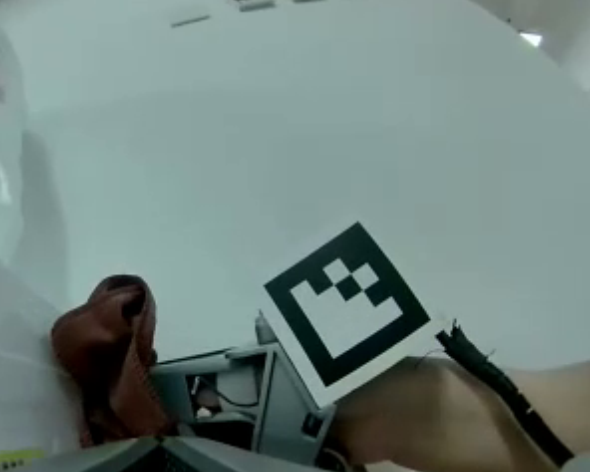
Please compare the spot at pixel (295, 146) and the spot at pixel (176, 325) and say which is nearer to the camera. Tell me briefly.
Should be the spot at pixel (176, 325).

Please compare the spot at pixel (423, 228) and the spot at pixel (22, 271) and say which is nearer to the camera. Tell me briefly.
Should be the spot at pixel (22, 271).

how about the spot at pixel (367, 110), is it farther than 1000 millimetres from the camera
nope

